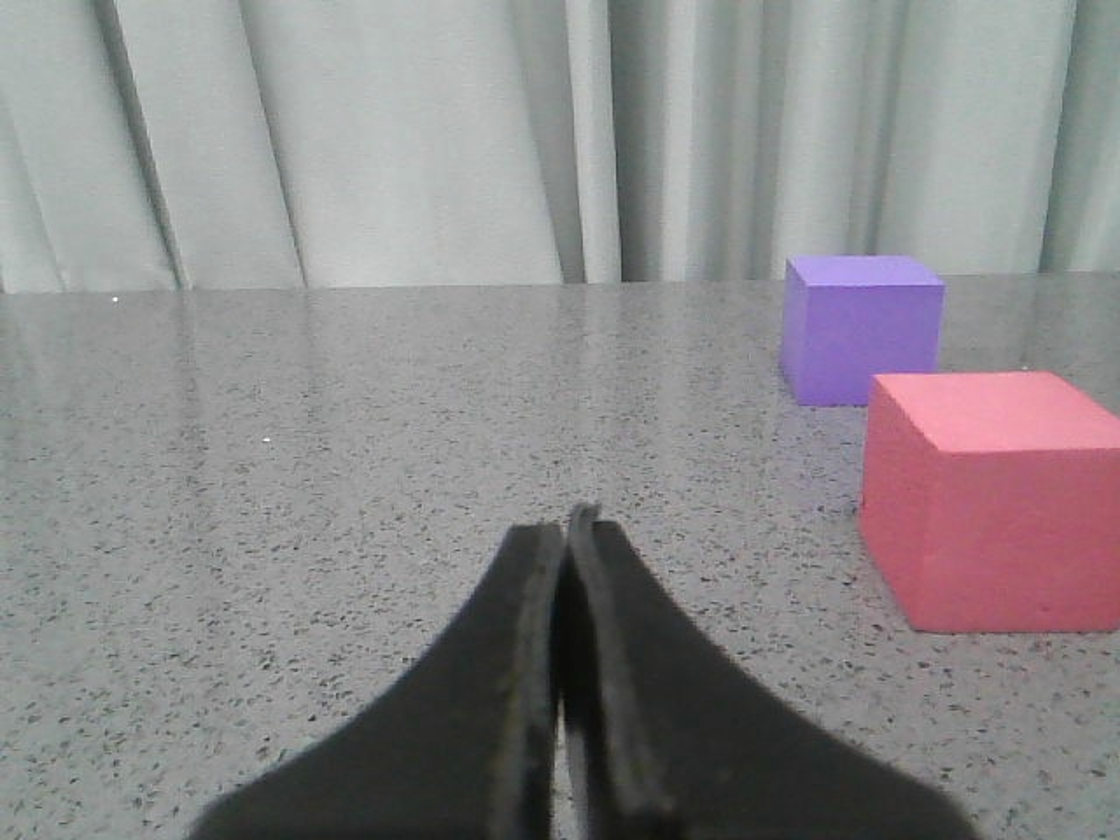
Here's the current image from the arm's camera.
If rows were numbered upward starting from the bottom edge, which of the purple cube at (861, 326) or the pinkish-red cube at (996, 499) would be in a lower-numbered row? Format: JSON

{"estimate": "the pinkish-red cube"}

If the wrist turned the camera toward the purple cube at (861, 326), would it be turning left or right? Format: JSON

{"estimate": "right"}

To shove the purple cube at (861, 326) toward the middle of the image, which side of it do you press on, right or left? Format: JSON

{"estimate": "right"}

